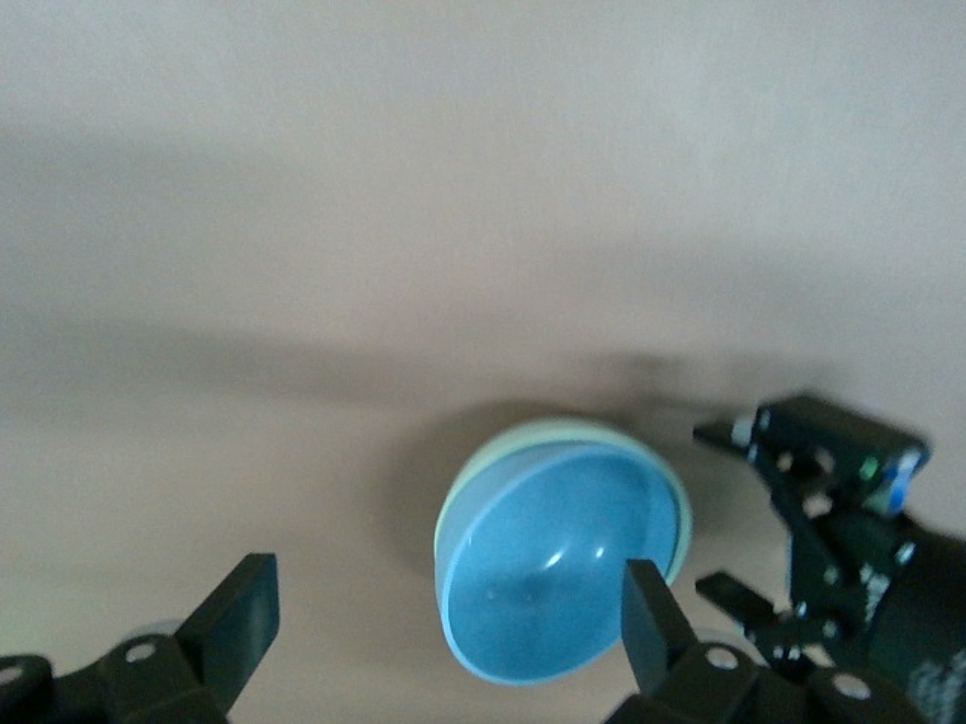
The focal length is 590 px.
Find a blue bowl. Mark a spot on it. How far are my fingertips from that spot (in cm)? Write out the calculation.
Where the fingertips would meet: pixel (451, 589), depth ≈ 16.4 cm
Blue bowl: pixel (559, 501), depth ≈ 33.4 cm
Ahead = object depth - fingertip depth = 33.4 - 16.4 = 17.0 cm
Right of the fingertips ≈ 5.1 cm
Down from the fingertips ≈ 1.4 cm
Distance = sqrt(ahead^2 + right^2 + down^2) = sqrt(17.0^2 + 5.1^2 + 1.4^2) = 17.8 cm
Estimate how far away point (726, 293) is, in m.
0.31
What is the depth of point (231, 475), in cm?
33.6
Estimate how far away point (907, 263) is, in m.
0.31
